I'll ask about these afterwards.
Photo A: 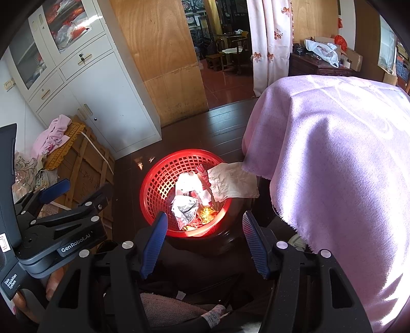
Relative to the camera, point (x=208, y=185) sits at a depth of 383mm.
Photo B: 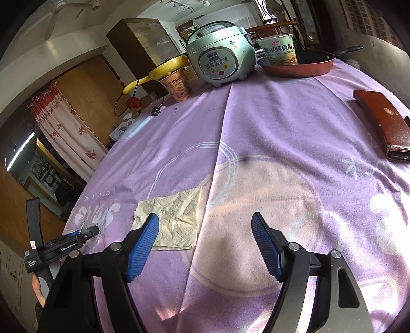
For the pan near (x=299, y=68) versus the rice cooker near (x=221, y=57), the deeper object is the rice cooker.
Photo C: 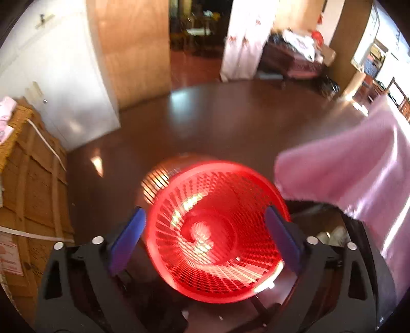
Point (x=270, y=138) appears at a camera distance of 1067mm.
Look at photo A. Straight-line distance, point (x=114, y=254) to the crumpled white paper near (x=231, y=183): 263mm.
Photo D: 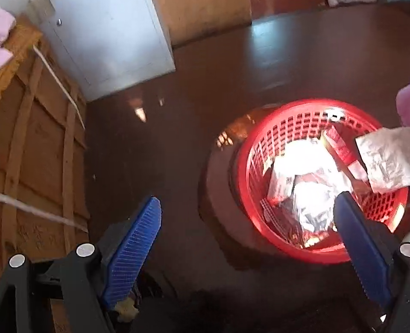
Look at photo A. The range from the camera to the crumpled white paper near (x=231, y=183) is 307mm.
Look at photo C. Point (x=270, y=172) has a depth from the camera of 920mm.
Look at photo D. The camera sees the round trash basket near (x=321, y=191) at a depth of 326mm.
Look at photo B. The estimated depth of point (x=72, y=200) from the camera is 2773mm.
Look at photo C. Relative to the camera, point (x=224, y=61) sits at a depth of 1376mm.
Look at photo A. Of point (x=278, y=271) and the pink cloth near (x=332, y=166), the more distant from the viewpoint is the pink cloth near (x=332, y=166).
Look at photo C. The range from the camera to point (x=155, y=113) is 1122mm.
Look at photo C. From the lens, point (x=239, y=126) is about 1108mm away.
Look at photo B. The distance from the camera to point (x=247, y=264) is 118mm.
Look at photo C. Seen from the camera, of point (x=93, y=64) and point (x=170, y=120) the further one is point (x=170, y=120).
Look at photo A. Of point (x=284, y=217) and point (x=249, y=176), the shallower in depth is point (x=284, y=217).
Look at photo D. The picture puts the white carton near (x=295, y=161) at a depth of 359mm.
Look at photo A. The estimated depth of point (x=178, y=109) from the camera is 1516mm.
